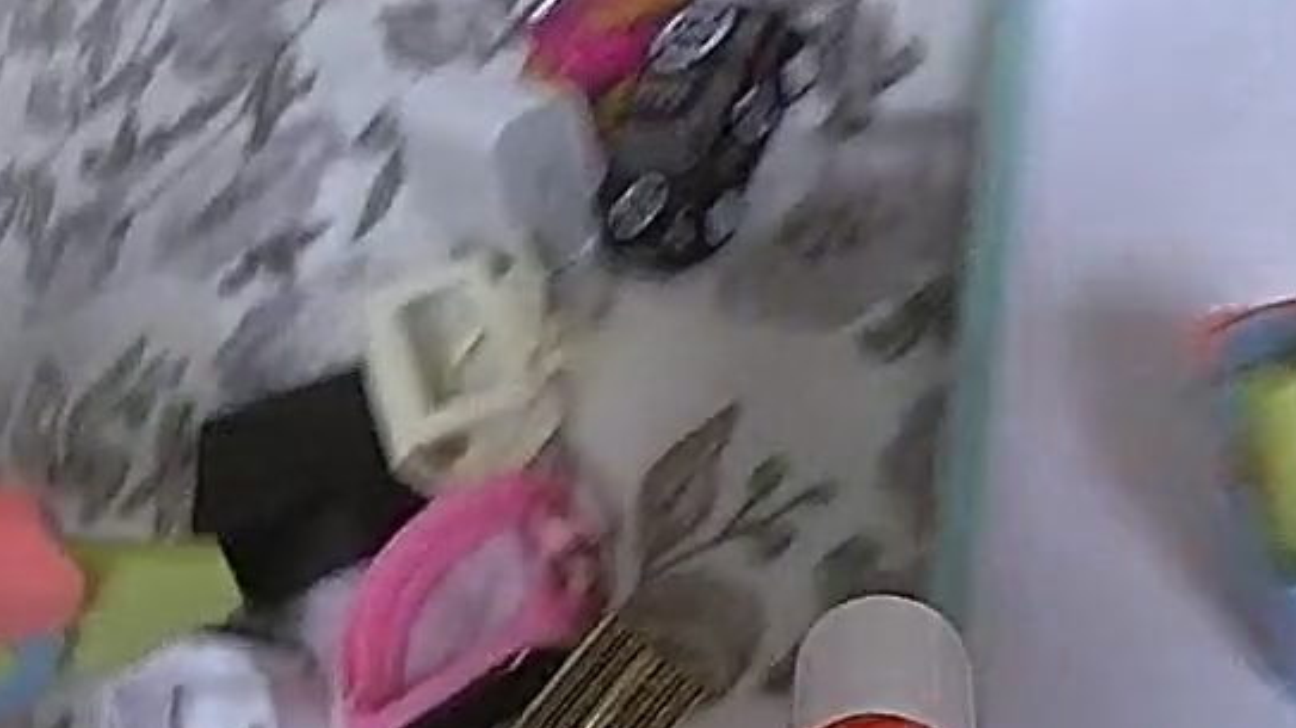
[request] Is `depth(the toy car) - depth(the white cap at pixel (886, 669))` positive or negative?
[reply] Positive
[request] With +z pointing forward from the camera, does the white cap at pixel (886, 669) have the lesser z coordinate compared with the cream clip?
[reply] Yes
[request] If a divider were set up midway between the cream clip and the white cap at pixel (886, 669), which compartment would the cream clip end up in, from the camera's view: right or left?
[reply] Left
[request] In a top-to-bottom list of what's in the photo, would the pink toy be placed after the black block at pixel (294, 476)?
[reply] Yes
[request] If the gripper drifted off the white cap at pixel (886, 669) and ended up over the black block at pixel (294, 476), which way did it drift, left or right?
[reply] Left
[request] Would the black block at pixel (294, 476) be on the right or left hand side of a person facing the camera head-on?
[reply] Right
